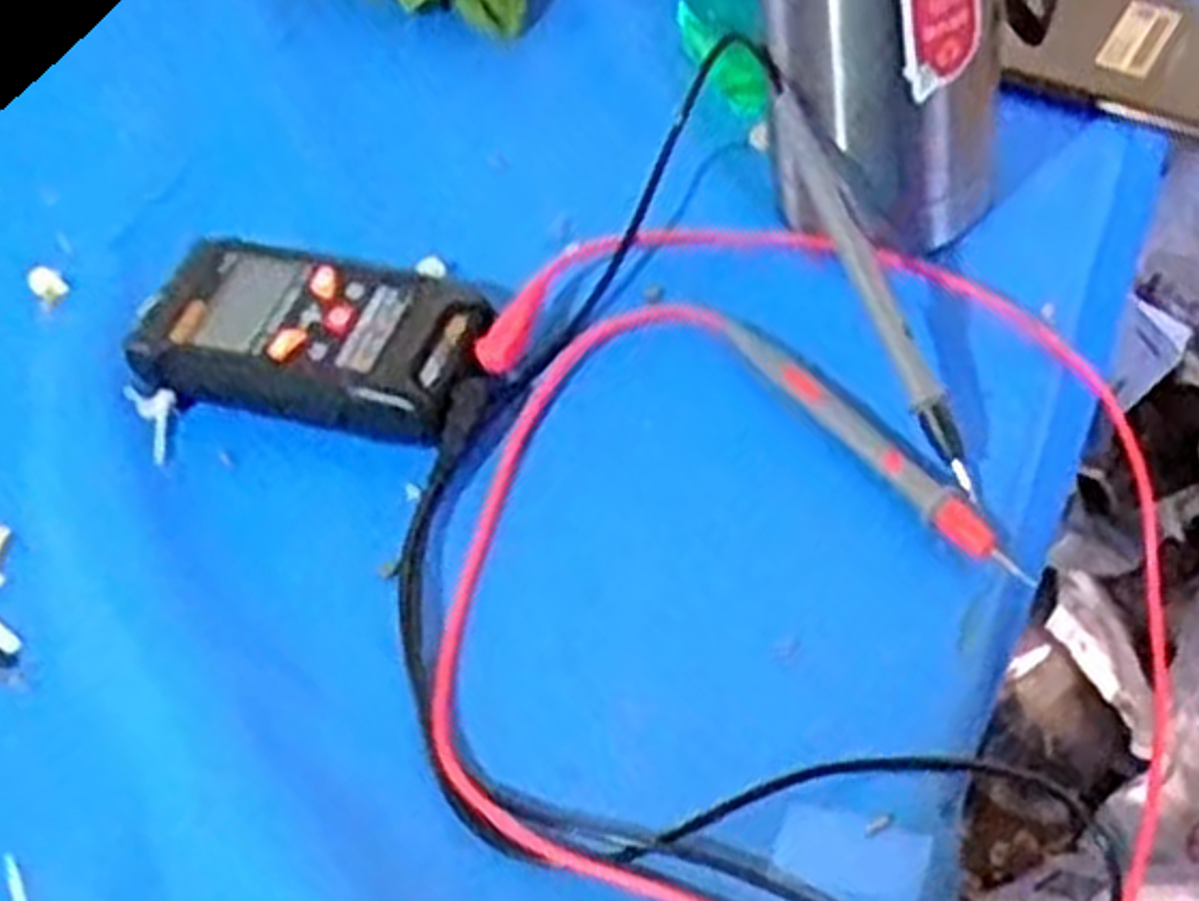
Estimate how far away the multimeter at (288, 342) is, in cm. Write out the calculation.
Edge pixels: (146, 307), (474, 371)
Real span ≈ 11.4 cm
Span in pixels = sqrt((474 - 146)^2 + (371 - 307)^2) = 334 px
Focal length ≈ 1580 px
Distance = focal length * real span / span in pixels = 1580 * 11.4 / 334 = 53.9 cm
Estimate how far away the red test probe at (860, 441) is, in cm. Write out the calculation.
Edge pixels: (724, 316), (1030, 583)
Real span ≈ 13.1 cm
Span in pixels = sqrt((1030 - 724)^2 + (583 - 316)^2) = 406 px
Distance = focal length * real span / span in pixels = 1580 * 13.1 / 406 = 51.0 cm
